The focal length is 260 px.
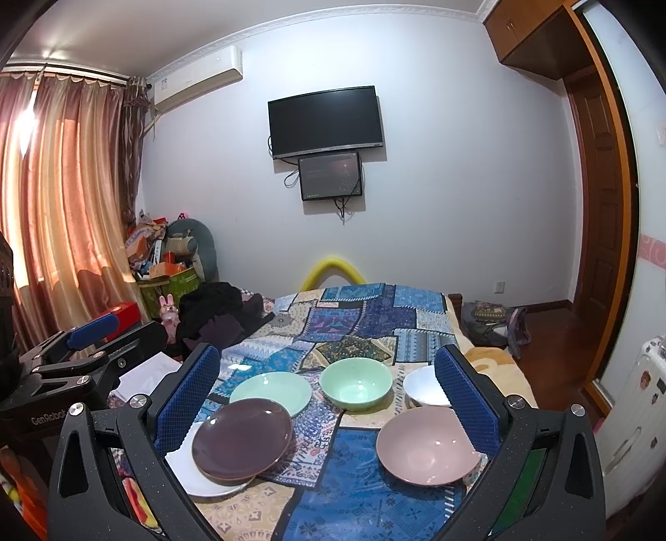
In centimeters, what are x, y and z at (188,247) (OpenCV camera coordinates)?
(-99.3, -21.2, 167.7)

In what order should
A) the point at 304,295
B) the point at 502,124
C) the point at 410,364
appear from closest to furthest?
the point at 410,364 → the point at 304,295 → the point at 502,124

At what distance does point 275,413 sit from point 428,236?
5.000 ft

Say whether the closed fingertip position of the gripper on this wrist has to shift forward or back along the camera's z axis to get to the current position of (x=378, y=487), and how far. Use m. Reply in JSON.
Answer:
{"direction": "forward", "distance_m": 0.132}

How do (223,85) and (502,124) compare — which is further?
(223,85)

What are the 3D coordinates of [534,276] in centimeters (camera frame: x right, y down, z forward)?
(165.8, 0.0, 154.7)

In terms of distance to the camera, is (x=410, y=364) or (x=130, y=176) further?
(x=130, y=176)

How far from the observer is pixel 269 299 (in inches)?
48.85

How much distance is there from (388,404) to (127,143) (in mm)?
2508

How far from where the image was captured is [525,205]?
1406mm

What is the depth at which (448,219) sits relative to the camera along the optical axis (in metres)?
1.554

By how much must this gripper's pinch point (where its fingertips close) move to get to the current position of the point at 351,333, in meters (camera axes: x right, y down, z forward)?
(0.081, 0.143, 0.658)

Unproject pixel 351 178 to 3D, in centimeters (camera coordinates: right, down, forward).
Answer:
(15.9, -60.8, 151.6)

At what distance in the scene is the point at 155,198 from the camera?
6.063 feet

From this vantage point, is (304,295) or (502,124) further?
(502,124)

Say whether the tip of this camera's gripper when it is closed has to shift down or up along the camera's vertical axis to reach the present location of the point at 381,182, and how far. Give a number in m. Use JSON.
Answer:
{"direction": "up", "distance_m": 0.647}

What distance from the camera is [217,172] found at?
1.704m

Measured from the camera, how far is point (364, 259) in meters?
1.729

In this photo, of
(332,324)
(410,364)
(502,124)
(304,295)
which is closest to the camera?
(410,364)

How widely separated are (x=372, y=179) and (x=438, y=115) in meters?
0.666

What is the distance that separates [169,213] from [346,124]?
1.589 metres

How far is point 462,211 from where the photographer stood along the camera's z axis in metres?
1.520

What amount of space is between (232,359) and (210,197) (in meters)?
1.442

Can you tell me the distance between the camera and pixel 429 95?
131.4cm

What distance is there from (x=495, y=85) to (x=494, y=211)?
98.9cm

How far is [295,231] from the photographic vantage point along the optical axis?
1.748 meters

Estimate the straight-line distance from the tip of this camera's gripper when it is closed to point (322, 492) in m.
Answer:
0.294
